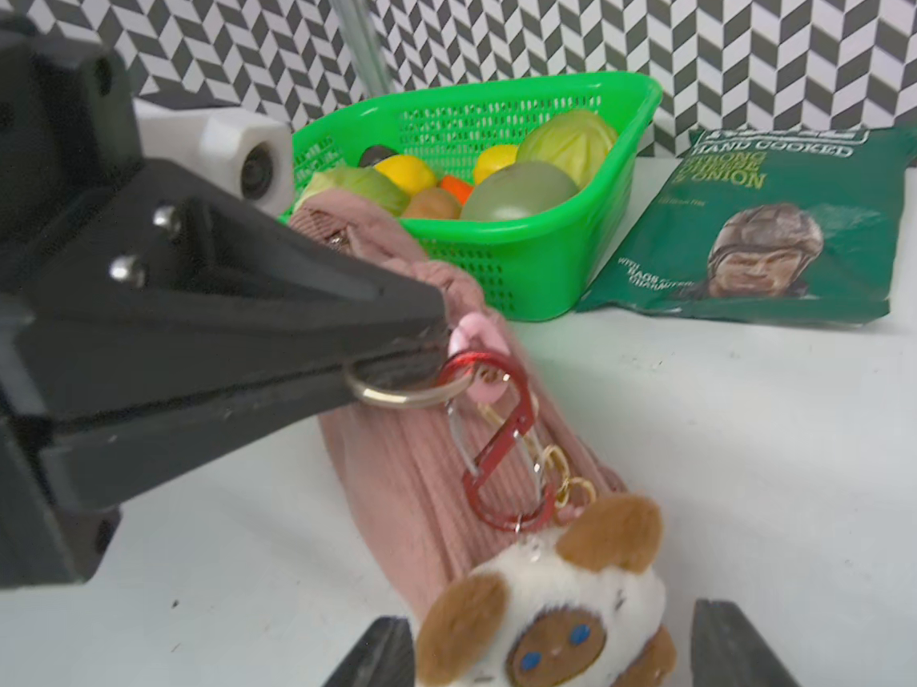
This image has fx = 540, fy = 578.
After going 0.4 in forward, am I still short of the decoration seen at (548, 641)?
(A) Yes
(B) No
A
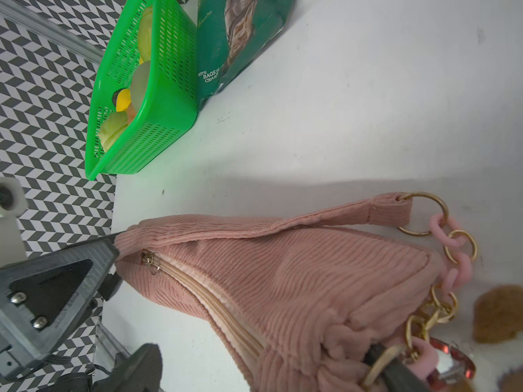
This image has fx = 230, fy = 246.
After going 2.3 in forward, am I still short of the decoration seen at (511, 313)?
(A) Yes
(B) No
B
